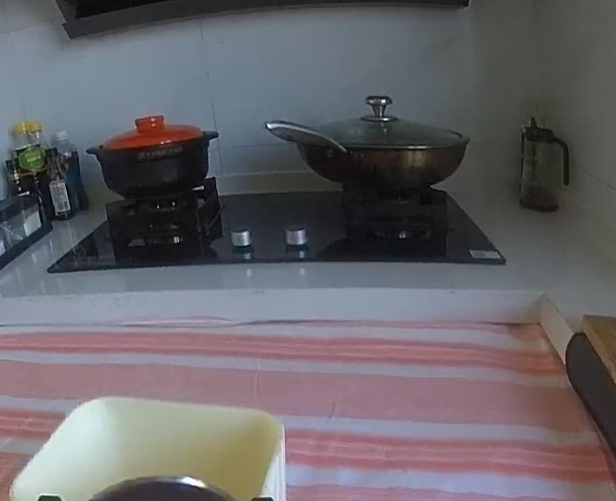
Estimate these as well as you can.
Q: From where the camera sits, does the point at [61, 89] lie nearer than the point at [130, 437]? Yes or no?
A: No
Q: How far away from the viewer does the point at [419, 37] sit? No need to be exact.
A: The point at [419, 37] sits about 1.14 m away.
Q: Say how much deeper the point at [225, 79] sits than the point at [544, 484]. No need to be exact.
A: By about 0.75 m.
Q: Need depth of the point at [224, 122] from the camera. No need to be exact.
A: 1.22 m from the camera.
